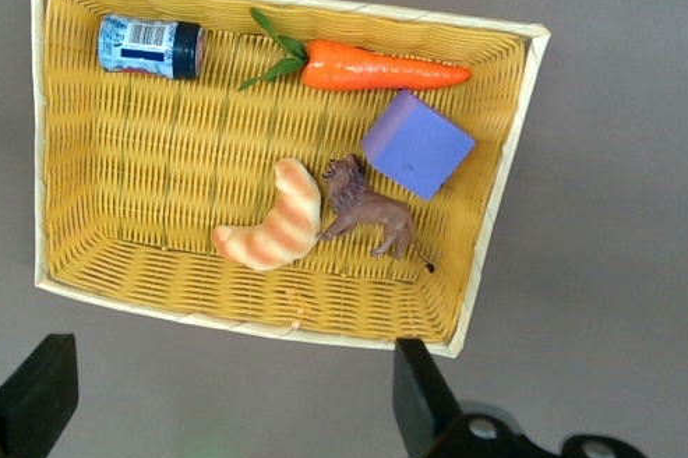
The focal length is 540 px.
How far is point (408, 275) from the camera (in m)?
0.523
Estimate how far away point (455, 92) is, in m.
0.475
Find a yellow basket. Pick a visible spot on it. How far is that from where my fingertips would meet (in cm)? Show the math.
Where the fingertips would meet: pixel (241, 349), depth: about 16.4 cm
Yellow basket: pixel (148, 161), depth: about 50.8 cm
Forward = object depth - fingertip depth = 50.8 - 16.4 = 34.4 cm
Right of the fingertips: about -11.0 cm
Down from the fingertips: about -5.2 cm
Total distance = sqrt(forward^2 + right^2 + down^2) = sqrt(34.4^2 + (-11.0)^2 + (-5.2)^2) = 36.5 cm
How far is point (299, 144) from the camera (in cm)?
49.4
